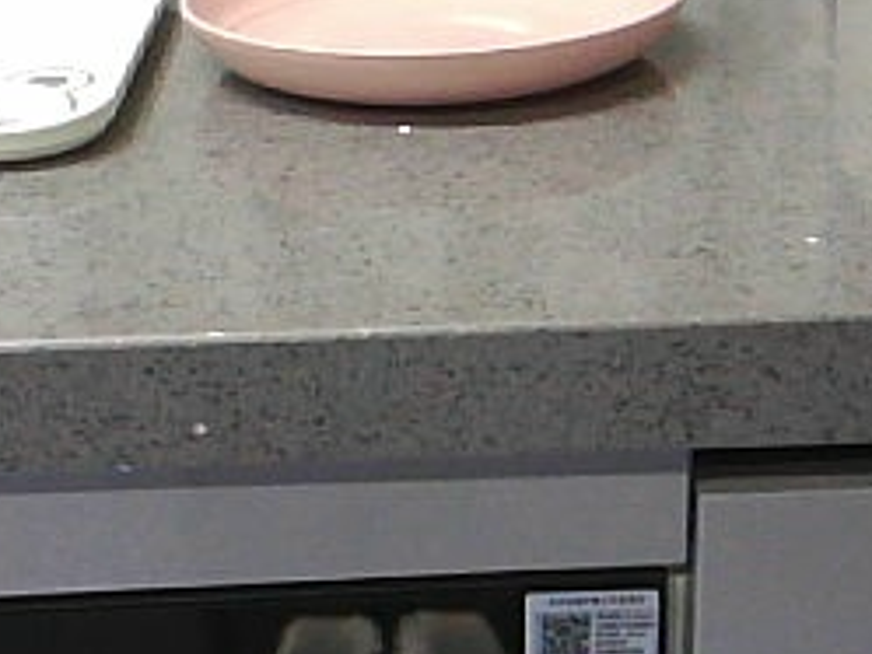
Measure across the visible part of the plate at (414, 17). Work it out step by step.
Real size: about 19.4 cm
Edge pixels: (183, 17), (674, 17)
Size in pixels = 674 - 183 = 491 px
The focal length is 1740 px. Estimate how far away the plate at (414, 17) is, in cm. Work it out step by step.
Distance = focal length * real size / size in pixels = 1740 * 19.4 / 491 = 68.7 cm
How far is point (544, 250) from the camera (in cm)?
50.5
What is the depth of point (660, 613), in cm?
51.3
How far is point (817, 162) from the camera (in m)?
0.562
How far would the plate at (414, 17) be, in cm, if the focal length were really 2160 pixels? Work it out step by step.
Distance = focal length * real size / size in pixels = 2160 * 19.4 / 491 = 85.3 cm
